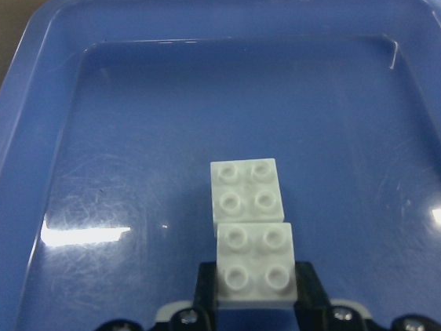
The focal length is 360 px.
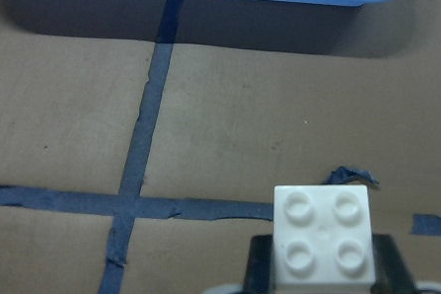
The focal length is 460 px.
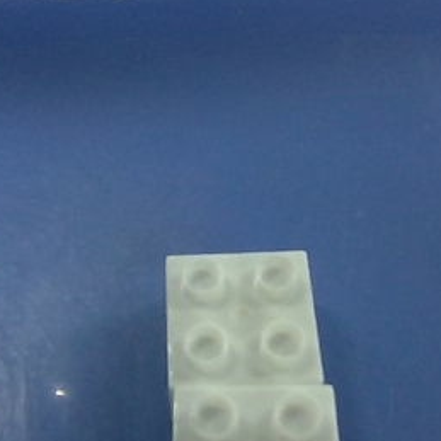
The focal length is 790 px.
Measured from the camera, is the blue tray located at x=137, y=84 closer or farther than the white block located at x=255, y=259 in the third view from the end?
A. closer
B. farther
B. farther
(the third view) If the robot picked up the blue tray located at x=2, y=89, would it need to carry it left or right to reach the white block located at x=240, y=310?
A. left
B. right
B. right
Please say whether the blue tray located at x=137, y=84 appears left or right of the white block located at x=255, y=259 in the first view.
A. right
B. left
B. left
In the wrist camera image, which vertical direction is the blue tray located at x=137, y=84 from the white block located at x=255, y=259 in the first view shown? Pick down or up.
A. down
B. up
B. up
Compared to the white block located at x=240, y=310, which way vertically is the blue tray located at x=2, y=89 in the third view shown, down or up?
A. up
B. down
A. up
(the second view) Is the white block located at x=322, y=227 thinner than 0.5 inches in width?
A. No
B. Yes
A. No
